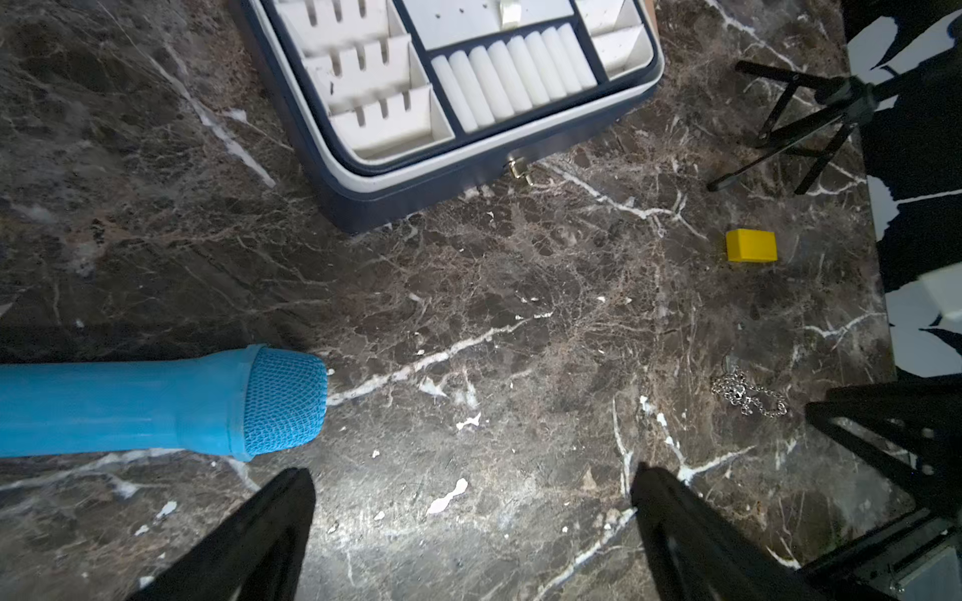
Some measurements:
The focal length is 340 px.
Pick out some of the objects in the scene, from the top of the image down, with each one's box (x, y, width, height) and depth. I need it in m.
1. black tripod: [707, 44, 255, 150]; 0.293 m
2. yellow block: [726, 229, 52, 33]; 0.337 m
3. blue microphone: [0, 345, 327, 116]; 0.142 m
4. silver chain necklace: [711, 357, 76, 61]; 0.330 m

